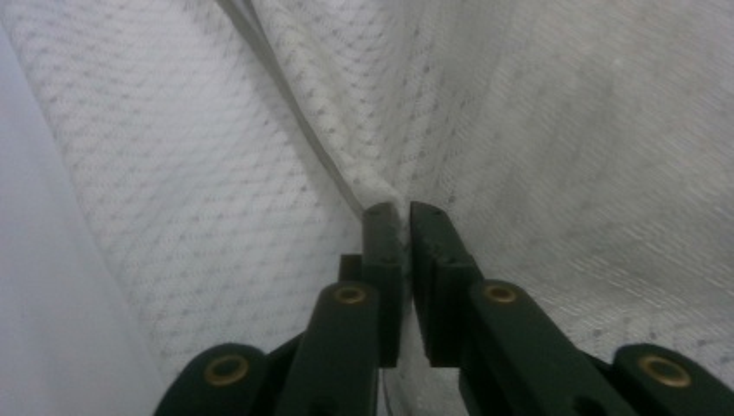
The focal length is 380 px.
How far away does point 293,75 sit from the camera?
124 mm

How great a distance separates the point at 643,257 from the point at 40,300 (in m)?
0.182

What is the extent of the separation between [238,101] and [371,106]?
1.95 inches

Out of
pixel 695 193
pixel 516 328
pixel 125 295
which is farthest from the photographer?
pixel 125 295

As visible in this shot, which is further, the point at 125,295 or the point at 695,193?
the point at 125,295

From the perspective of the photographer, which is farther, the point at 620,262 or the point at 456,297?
the point at 620,262

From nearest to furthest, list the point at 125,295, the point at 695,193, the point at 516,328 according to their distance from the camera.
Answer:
1. the point at 516,328
2. the point at 695,193
3. the point at 125,295

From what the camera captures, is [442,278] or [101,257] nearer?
[442,278]

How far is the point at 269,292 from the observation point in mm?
120

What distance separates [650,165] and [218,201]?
0.427ft

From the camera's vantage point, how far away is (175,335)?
0.382ft

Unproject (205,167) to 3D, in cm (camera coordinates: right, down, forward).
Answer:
(-5.6, -1.4, 13.1)

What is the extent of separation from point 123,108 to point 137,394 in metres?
0.095

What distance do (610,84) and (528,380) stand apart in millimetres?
97

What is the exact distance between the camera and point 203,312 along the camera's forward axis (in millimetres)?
118

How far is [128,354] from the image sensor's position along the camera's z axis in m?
0.118

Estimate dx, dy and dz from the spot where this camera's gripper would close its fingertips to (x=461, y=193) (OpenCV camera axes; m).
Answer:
(0.023, -0.011, 0.014)

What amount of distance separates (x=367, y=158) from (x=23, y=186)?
11.5cm

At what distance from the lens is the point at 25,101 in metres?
0.130

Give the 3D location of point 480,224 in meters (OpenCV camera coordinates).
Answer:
(0.038, 0.006, 0.124)

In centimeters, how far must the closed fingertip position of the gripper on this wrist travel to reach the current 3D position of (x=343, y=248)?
1.7

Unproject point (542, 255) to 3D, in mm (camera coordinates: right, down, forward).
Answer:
(54, 15, 116)

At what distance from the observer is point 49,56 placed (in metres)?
0.129

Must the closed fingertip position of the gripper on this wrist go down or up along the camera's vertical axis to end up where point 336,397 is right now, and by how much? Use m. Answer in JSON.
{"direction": "down", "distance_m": 0.018}

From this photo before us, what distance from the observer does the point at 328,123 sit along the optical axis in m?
0.123

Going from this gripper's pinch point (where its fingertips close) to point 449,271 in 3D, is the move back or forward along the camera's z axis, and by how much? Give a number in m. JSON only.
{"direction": "back", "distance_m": 0.036}

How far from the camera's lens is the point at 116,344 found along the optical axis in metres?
0.118
